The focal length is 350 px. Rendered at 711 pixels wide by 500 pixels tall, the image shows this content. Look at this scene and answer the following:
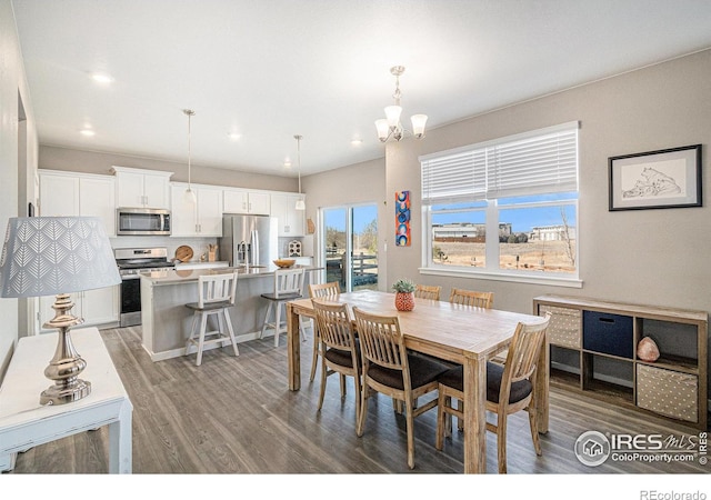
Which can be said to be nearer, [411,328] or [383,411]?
[411,328]

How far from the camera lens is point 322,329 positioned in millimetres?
2701

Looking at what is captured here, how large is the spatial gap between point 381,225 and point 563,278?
10.3 feet

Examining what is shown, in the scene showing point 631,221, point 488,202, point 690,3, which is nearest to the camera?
point 690,3

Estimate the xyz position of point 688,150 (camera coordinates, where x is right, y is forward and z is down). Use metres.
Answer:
(2.56, 2.73, -0.76)

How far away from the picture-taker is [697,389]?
96.7 inches

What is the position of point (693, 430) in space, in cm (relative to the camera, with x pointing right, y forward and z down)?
(234, 246, 125)

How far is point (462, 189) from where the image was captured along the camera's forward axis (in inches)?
167

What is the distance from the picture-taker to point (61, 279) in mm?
1292

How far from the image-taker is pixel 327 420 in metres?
2.59

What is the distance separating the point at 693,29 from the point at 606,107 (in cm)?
76

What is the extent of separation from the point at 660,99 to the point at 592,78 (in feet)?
1.78

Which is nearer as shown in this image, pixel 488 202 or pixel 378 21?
pixel 378 21

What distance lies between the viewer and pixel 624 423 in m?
2.56

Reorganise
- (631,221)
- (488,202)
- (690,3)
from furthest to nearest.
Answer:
(488,202) → (631,221) → (690,3)

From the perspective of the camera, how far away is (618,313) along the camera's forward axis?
2.81 m

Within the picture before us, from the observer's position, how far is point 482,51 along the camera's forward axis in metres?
2.67

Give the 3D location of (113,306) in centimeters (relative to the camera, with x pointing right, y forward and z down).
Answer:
(-361, 530, 84)

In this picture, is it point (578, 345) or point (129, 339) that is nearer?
point (578, 345)

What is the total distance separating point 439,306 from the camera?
2949 mm

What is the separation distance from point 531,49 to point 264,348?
3.97 m

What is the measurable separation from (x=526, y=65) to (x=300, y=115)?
231cm

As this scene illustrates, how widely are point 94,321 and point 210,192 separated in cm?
267
